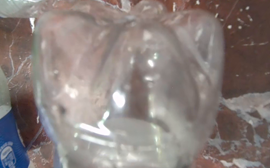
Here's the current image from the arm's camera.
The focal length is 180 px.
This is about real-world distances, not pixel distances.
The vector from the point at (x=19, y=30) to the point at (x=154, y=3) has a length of 99 mm.
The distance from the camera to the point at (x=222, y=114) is 129 mm.
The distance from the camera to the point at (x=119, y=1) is 116 mm.
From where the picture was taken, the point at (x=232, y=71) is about 121 mm away.
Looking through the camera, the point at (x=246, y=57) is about 118 mm away.
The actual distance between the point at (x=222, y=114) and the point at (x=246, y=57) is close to 38 mm.
